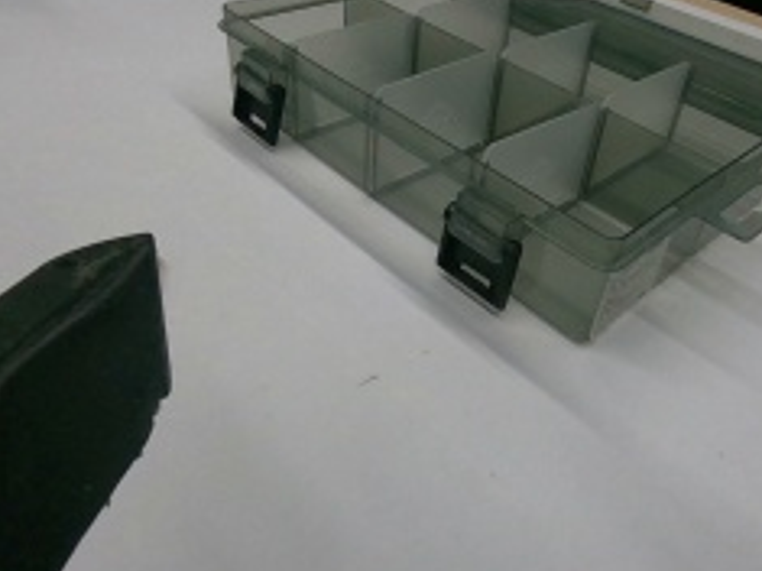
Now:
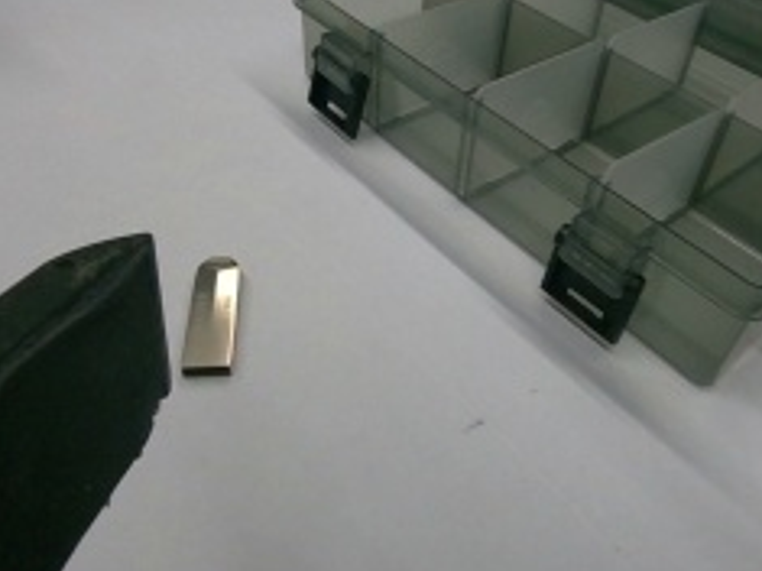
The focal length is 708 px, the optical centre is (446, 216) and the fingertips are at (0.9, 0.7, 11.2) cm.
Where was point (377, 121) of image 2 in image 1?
[296, 131]
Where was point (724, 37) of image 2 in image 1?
[618, 54]
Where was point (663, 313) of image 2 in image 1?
[545, 281]
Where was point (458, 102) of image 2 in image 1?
[361, 102]
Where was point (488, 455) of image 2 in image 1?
[379, 404]
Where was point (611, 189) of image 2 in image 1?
[490, 167]
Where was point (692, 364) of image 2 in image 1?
[570, 324]
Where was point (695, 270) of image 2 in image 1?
[560, 231]
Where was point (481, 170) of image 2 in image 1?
[386, 165]
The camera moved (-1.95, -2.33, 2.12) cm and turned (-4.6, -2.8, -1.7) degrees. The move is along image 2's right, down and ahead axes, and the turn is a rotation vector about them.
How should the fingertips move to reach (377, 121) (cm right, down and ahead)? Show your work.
Same point in image 1: (296, 131)
Lens distortion: small
With the camera's turn undone = (296, 131) rotated by (4.6, 2.8, 1.7) degrees = (334, 70)
Disparity in y = 70 - 121 = -51 px
Pixels from centre = 70 - 216 = -146 px
Depth = (focal length · move down - pixels from centre · move ahead) / disparity = (708 · (-2.33) - (-146) · 2.12) / (-51) = (-1649.64 - (-309.52)) / (-51) = -1340.12 / (-51) = 26.3 cm
Right of the camera = (x - centre x) · depth / focal length = (377 - 446) · 26.3 / 708 = -2.6 cm
Down from the camera = (y - centre y) · depth / focal length = (121 - 216) · 26.3 / 708 = -3.5 cm
From the fingertips = (right, down, depth) - fingertips = (-2.6, -3.5, 26.3) - (0.9, 0.7, 11.2) = (-3.5, -4.2, 15.1) cm
Between the fingers? no
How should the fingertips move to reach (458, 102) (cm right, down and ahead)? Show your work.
Same point in image 1: (361, 102)
Lens distortion: small
With the camera's turn undone = (361, 102) rotated by (4.6, 2.8, 1.7) degrees = (399, 41)
Disparity in y = 41 - 102 = -61 px
Pixels from centre = 41 - 216 = -175 px
Depth = (focal length · move down - pixels from centre · move ahead) / disparity = (708 · (-2.33) - (-175) · 2.12) / (-61) = (-1649.64 - (-371)) / (-61) = -1278.64 / (-61) = 21.0 cm
Right of the camera = (x - centre x) · depth / focal length = (458 - 446) · 21.0 / 708 = 0.4 cm
Down from the camera = (y - centre y) · depth / focal length = (102 - 216) · 21.0 / 708 = -3.4 cm
From the fingertips = (right, down, depth) - fingertips = (0.4, -3.4, 21.0) - (0.9, 0.7, 11.2) = (-0.5, -4.1, 9.8) cm
Between the fingers? no
